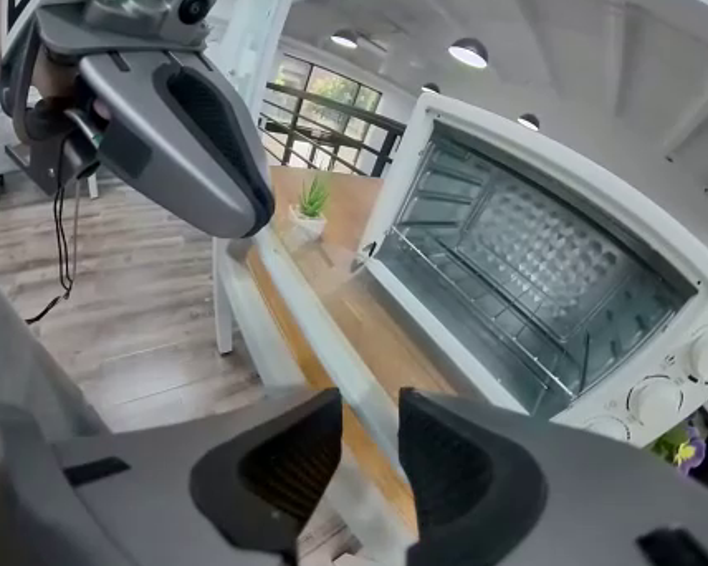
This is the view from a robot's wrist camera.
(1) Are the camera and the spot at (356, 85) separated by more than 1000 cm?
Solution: No
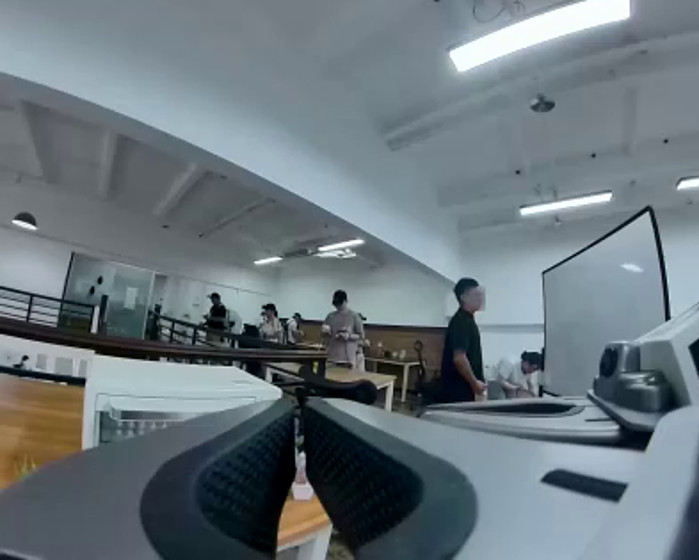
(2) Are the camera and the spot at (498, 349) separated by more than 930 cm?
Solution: No
